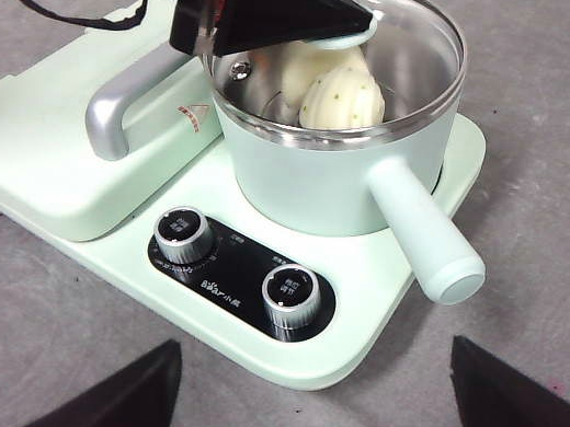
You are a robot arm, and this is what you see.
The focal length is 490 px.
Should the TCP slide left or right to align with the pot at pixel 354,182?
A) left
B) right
B) right
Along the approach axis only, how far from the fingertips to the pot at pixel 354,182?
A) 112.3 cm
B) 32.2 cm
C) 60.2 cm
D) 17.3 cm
D) 17.3 cm
